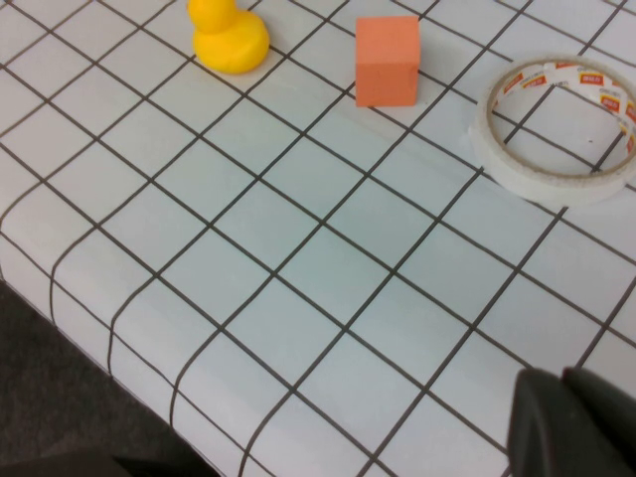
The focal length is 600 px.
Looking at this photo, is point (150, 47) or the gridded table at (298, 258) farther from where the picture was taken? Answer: Point (150, 47).
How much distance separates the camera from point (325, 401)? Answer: 11.1 inches.
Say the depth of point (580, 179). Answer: 12.2 inches.
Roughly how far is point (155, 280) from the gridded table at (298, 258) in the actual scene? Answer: 3.0 inches.
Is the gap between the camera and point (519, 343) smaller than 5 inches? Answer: No.
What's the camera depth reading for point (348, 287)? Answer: 12.2 inches.
